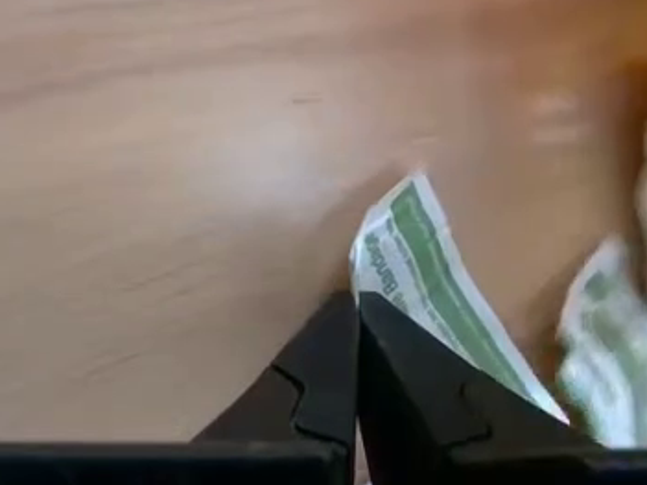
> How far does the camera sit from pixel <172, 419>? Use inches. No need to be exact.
It's roughly 4 inches from the lens.
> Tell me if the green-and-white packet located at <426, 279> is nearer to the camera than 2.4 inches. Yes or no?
no
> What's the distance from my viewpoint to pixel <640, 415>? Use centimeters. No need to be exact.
Approximately 15 centimeters.
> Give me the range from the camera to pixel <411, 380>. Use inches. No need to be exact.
Approximately 3 inches.
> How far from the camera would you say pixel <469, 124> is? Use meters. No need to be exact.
Close to 0.12 meters.
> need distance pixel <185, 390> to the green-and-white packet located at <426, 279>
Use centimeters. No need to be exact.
Roughly 5 centimeters.
